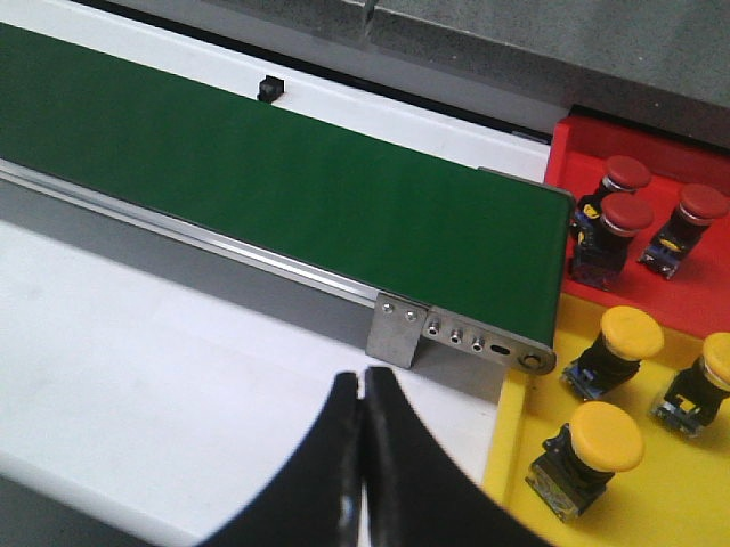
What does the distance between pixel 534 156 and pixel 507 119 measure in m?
0.053

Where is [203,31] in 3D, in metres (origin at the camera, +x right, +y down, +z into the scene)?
(-0.186, -0.270, 0.667)

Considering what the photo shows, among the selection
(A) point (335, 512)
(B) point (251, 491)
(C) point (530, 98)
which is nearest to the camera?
(A) point (335, 512)

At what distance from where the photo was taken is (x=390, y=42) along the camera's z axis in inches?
22.84

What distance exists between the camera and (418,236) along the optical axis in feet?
1.266

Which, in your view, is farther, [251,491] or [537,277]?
[537,277]

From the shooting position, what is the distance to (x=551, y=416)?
0.380 metres

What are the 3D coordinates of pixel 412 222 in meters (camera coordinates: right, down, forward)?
(0.036, -0.026, 0.394)

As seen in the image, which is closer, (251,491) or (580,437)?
(580,437)

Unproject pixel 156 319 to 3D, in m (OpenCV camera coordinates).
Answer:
(-0.145, 0.042, 0.401)

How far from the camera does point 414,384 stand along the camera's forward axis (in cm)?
38.8

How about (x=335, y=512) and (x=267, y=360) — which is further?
(x=267, y=360)

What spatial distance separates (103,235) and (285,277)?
7.00 inches

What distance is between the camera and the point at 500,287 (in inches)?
14.27

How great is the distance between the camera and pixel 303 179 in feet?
1.354

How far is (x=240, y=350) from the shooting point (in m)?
0.391

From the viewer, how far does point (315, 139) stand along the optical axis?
44.5 centimetres

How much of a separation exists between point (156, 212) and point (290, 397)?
15.1 centimetres

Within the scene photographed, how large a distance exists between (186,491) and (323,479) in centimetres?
28.9

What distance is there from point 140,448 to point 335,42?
45.3cm

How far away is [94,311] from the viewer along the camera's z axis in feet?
1.315

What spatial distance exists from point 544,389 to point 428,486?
1.144ft

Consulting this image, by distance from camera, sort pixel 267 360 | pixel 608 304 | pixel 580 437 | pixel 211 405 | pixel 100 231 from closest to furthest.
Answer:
pixel 580 437 < pixel 211 405 < pixel 267 360 < pixel 608 304 < pixel 100 231
